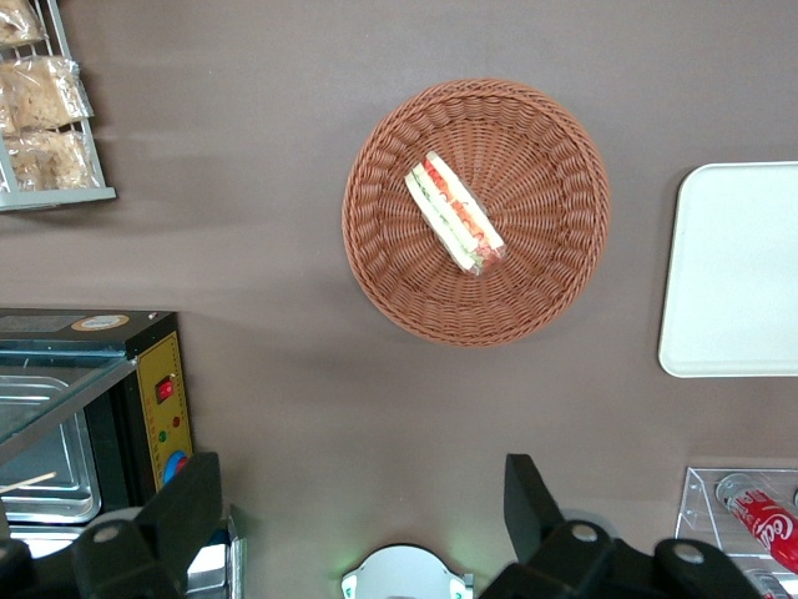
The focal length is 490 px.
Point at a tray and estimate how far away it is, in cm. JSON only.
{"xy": [735, 268], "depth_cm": 58.6}
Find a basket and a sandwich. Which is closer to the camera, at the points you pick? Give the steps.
Basket: at (548, 262), depth ≈ 57.9 cm
Sandwich: at (454, 216), depth ≈ 48.8 cm
Comparison: 48.8 < 57.9
Answer: sandwich
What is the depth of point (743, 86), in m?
0.53
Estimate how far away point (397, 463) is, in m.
0.69
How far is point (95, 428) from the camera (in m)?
0.54
